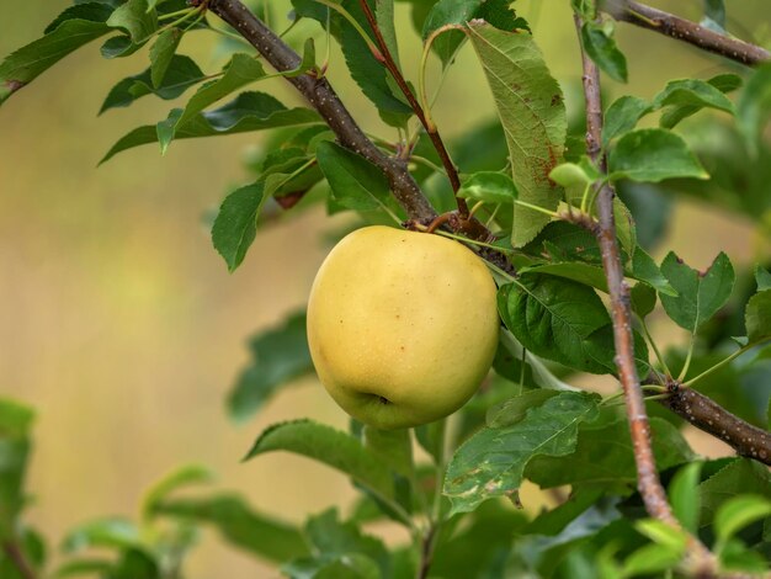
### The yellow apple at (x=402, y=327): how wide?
I'd put it at 7.5 cm.

